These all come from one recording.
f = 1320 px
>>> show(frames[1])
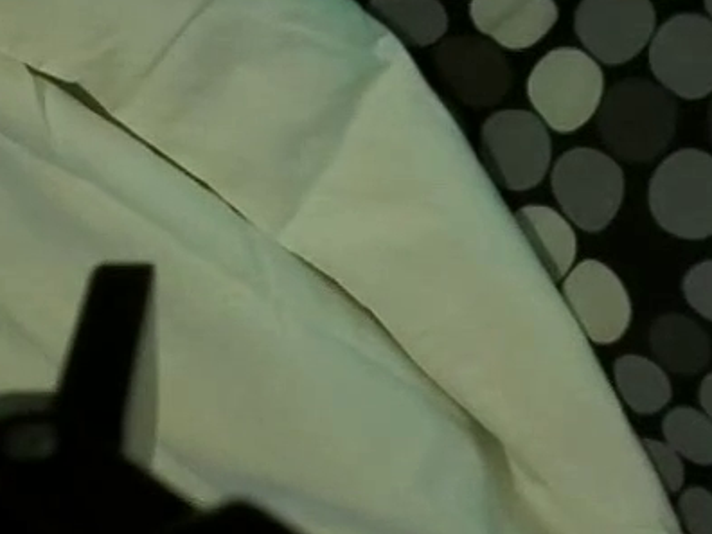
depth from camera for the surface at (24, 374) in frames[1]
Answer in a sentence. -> In camera coordinates, the surface at (24, 374) in frames[1] has a depth of 22.6 in.
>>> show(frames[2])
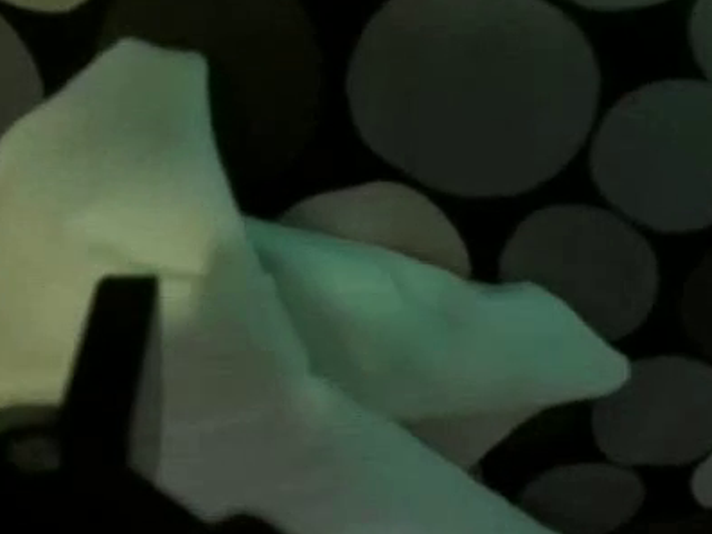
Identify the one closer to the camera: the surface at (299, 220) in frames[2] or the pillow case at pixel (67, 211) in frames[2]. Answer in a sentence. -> The surface at (299, 220) in frames[2] and the pillow case at pixel (67, 211) in frames[2] differ in depth, and the closer of them is the pillow case at pixel (67, 211) in frames[2].
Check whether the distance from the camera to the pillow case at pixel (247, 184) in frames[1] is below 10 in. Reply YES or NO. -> NO.
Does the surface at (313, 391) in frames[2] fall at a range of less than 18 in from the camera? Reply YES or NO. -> YES.
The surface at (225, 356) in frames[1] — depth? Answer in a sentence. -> The image puts the surface at (225, 356) in frames[1] at a depth of 20.0 in.
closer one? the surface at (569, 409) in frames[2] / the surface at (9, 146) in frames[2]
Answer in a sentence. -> From the camera's viewpoint, the closer of the surface at (569, 409) in frames[2] and the surface at (9, 146) in frames[2] is the surface at (9, 146) in frames[2].
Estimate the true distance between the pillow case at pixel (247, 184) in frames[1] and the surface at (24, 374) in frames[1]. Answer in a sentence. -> The pillow case at pixel (247, 184) in frames[1] and the surface at (24, 374) in frames[1] sit about 6.0 in from each other.
